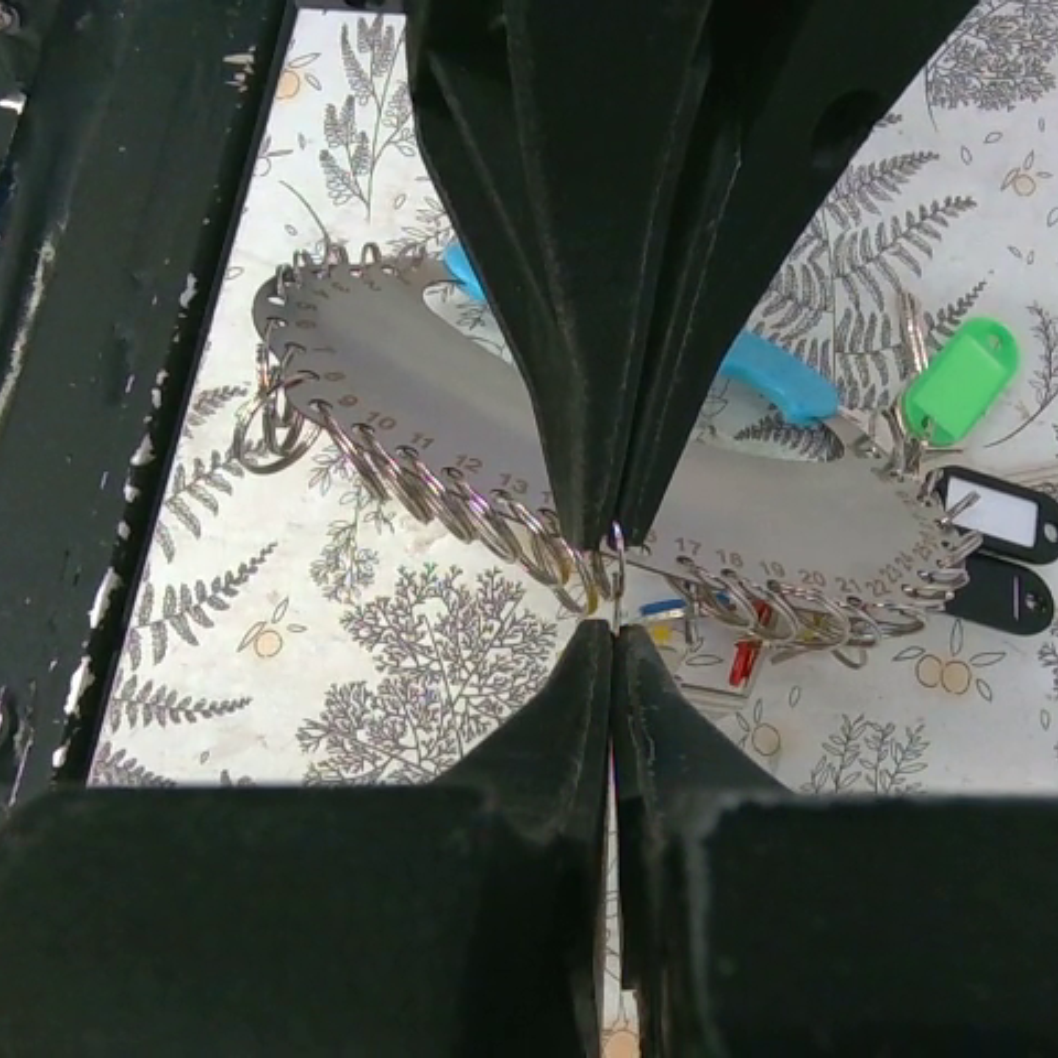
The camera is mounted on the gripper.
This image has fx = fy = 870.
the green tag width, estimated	0.9 inches
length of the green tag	1.6 inches
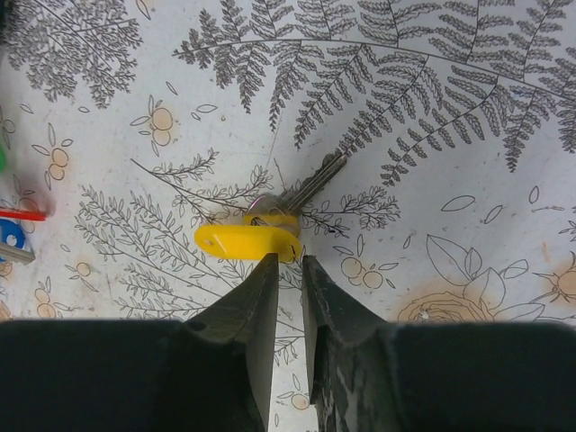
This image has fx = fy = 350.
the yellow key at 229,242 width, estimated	0.6 inches
